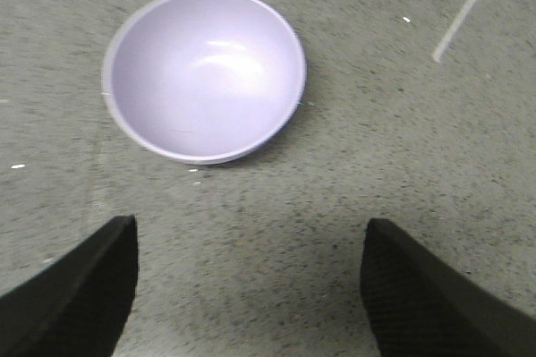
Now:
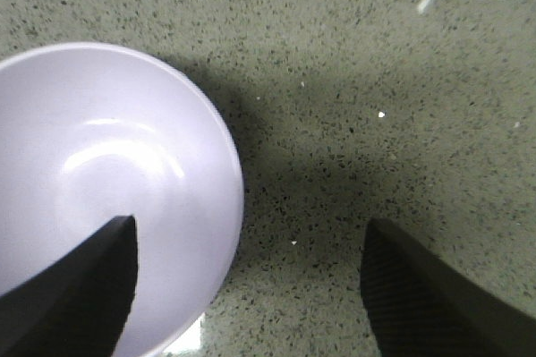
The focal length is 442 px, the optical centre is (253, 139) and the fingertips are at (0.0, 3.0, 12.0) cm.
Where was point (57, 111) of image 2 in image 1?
[199, 34]
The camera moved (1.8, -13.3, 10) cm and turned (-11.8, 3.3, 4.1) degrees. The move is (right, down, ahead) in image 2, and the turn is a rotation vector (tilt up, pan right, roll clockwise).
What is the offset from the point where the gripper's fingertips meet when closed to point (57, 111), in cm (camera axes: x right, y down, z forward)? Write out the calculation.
Same point in image 1: (199, 34)
Lens distortion: small
Corrected for the turn = (199, 34) rotated by (11.8, -3.3, -4.1) degrees = (156, -65)
Disparity in y = -65 - 111 = -176 px
Pixels from centre = -65 - 139 = -204 px
Depth = (focal length · move down - pixels from centre · move ahead) / disparity = (442 · (-13.3) - (-204) · 10) / (-176) = (-5878.6 - (-2040)) / (-176) = -3838.6 / (-176) = 21.8 cm
Right of the camera = (x - centre x) · depth / focal length = (57 - 253) · 21.8 / 442 = -9.7 cm
Down from the camera = (y - centre y) · depth / focal length = (111 - 139) · 21.8 / 442 = -1.4 cm
Offset = (right, down, depth) - fingertips = (-9.7, -1.4, 21.8) - (0.0, 3.0, 12.0) = (-9.7, -4.4, 9.8) cm
Between the fingers? no
